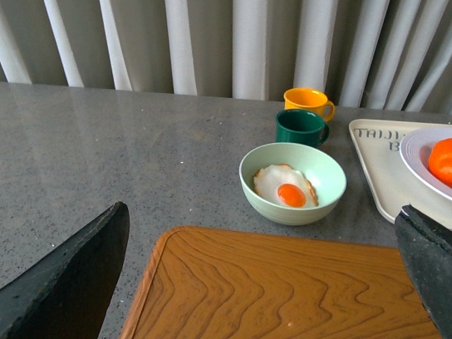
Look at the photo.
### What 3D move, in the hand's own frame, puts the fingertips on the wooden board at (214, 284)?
2.3 centimetres to the left, 21.2 centimetres down, 13.5 centimetres forward

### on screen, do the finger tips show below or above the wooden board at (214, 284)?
above

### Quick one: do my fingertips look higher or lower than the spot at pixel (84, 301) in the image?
higher

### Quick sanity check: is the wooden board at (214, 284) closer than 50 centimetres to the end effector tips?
yes

